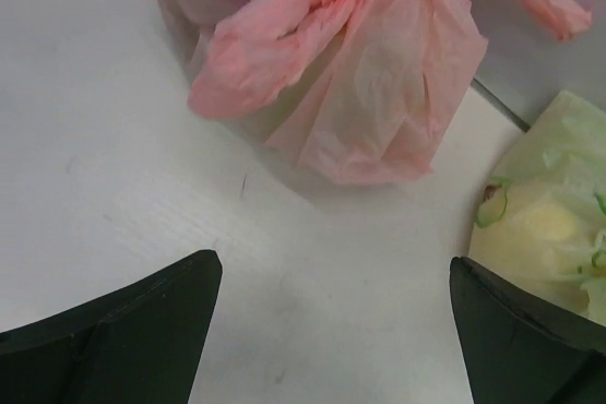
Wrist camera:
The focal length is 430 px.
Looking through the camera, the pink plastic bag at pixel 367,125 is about 24.1 cm away.
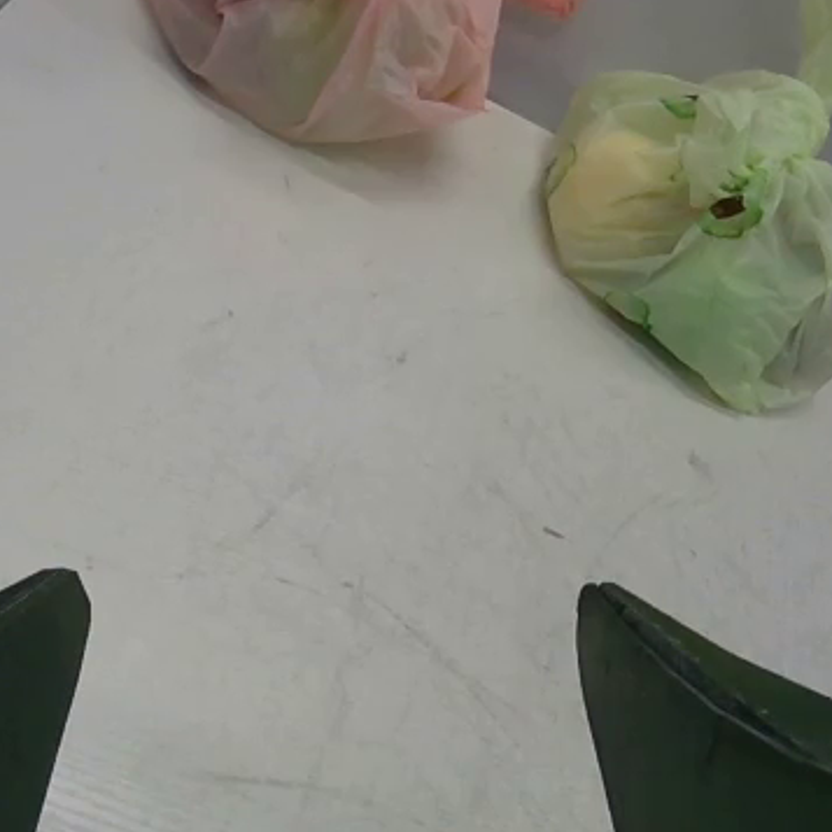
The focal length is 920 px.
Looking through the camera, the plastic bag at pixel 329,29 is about 50.4 cm away.
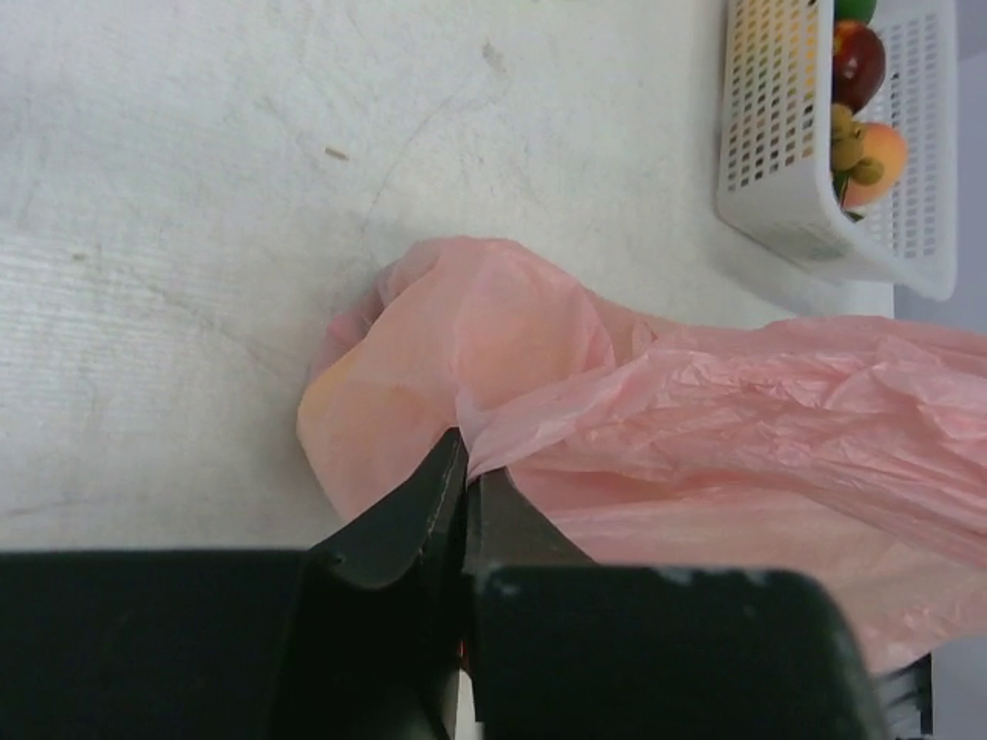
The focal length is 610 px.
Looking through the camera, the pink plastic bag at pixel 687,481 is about 16.4 cm away.
